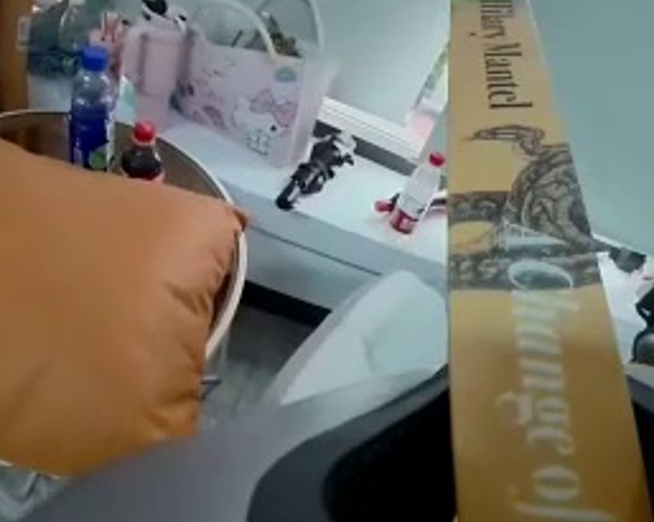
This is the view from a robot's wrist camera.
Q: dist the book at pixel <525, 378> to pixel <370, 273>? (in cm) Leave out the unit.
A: 81.5
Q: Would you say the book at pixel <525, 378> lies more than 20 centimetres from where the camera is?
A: no
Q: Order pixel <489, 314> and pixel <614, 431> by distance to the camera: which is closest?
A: pixel <614, 431>
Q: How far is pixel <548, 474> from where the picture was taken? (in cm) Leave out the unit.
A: 6.3
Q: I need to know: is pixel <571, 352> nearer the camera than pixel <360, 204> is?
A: yes
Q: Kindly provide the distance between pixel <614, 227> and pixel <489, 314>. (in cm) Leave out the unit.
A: 105.2
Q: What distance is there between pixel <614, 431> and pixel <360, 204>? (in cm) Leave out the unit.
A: 82.4
